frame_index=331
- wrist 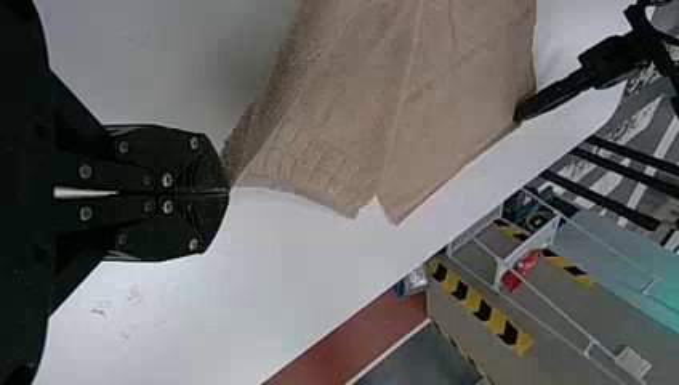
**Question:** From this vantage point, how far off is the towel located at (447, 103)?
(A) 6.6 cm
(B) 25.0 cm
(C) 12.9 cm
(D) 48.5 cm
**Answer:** (D) 48.5 cm

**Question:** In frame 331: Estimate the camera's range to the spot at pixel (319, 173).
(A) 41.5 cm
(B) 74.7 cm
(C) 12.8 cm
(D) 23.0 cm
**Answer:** (A) 41.5 cm

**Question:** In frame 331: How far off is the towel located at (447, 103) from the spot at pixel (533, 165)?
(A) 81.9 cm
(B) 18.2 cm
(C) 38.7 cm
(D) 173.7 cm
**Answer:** (C) 38.7 cm

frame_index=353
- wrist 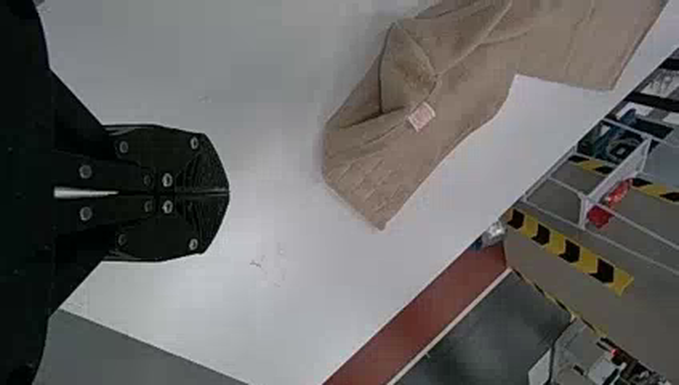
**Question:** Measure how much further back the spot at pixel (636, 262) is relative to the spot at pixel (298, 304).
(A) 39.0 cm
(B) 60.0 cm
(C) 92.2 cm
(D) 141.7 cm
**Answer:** (D) 141.7 cm

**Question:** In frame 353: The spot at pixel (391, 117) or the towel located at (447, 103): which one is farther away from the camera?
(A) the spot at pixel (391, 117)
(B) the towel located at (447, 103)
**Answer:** (B) the towel located at (447, 103)

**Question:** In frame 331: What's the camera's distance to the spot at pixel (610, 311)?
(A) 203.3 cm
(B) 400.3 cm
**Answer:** (A) 203.3 cm

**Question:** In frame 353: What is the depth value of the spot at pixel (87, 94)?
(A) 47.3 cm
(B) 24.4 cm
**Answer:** (B) 24.4 cm

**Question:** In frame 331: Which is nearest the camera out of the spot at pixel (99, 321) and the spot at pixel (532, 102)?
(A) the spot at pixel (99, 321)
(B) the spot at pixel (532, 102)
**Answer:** (A) the spot at pixel (99, 321)

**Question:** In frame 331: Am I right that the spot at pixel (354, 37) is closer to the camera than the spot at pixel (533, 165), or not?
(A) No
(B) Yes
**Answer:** (B) Yes

